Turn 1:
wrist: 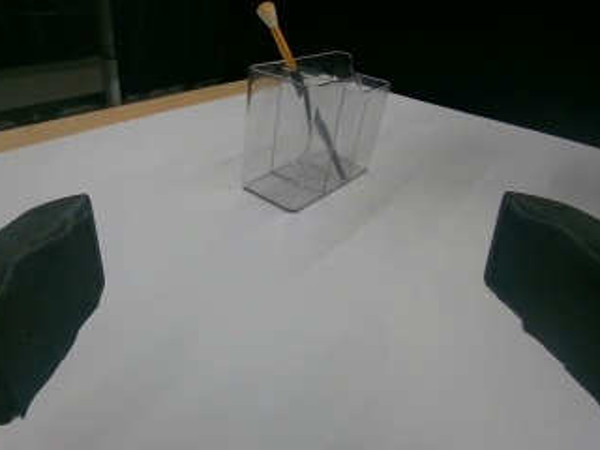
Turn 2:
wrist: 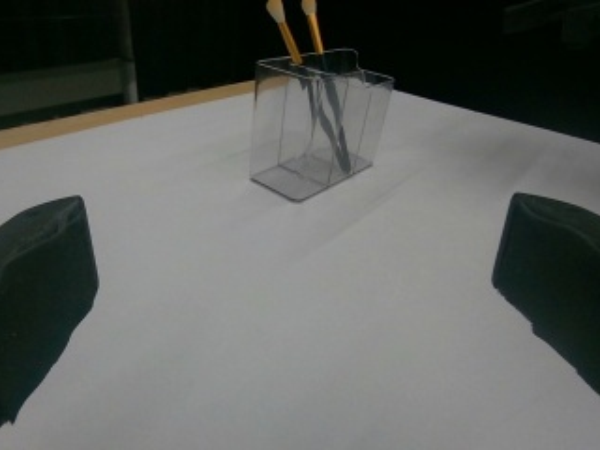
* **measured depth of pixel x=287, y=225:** 12.3 inches.
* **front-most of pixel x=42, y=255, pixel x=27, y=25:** Pixel x=42, y=255.
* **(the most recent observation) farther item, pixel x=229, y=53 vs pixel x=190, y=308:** Pixel x=229, y=53.
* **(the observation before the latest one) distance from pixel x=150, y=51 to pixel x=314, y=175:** 72.3 inches.
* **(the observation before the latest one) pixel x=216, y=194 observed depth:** 13.3 inches.
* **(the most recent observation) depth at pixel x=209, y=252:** 10.7 inches.
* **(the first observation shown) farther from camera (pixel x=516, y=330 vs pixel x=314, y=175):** Pixel x=314, y=175.
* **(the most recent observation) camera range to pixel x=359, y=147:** 14.9 inches.
